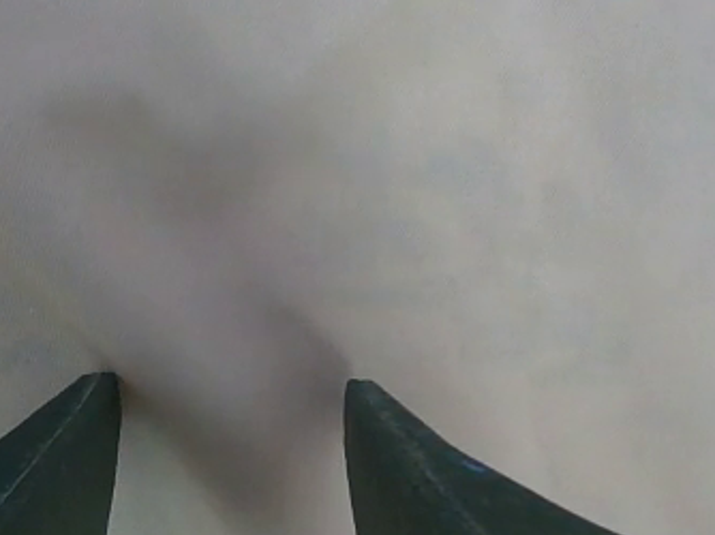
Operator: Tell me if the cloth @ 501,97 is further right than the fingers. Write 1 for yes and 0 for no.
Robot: 1
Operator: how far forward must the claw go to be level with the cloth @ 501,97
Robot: 35 millimetres
